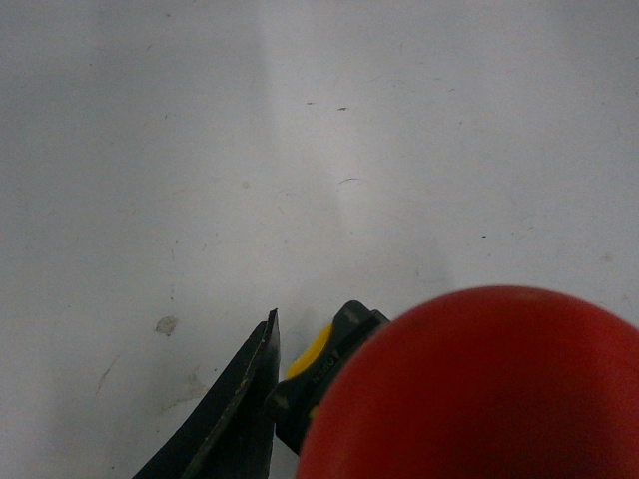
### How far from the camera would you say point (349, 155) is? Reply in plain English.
Point (349, 155) sits about 12 centimeters away.

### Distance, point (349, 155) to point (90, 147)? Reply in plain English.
About 8 centimeters.

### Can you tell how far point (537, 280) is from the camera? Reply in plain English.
Estimated at 11 centimeters.

